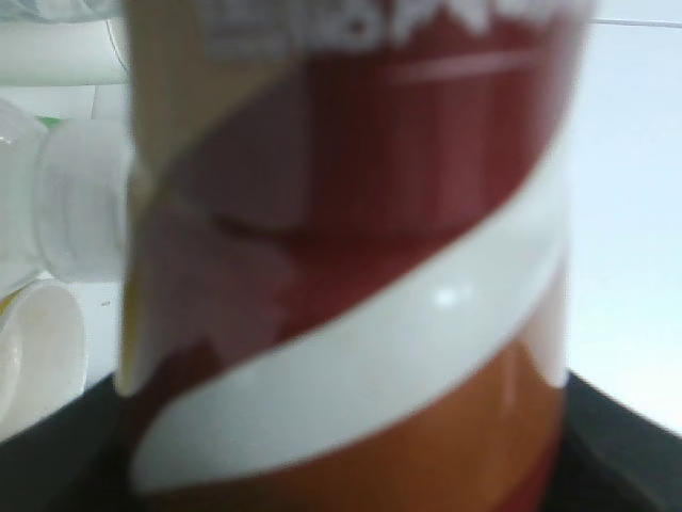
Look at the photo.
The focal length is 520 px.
Between pixel (601, 364) and pixel (47, 76), the greater distance from the camera belongs to pixel (601, 364).
The distance between the lens and pixel (642, 43) is 0.446 meters.
Judging by eye, pixel (15, 261) is 0.120 meters from the camera.
The segment joining pixel (651, 29) and pixel (47, 76) has a length of 0.458 meters.
